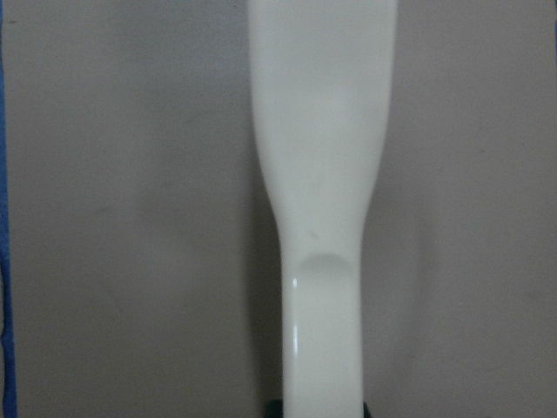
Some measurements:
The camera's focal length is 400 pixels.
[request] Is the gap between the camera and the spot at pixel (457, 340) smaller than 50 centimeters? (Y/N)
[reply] Y
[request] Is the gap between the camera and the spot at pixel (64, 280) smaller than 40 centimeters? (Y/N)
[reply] Y
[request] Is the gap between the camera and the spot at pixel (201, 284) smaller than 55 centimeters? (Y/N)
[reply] Y
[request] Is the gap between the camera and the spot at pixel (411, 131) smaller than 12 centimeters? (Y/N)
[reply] N
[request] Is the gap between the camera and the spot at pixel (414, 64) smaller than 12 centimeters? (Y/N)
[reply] N
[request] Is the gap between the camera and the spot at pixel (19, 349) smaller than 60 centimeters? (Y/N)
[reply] Y
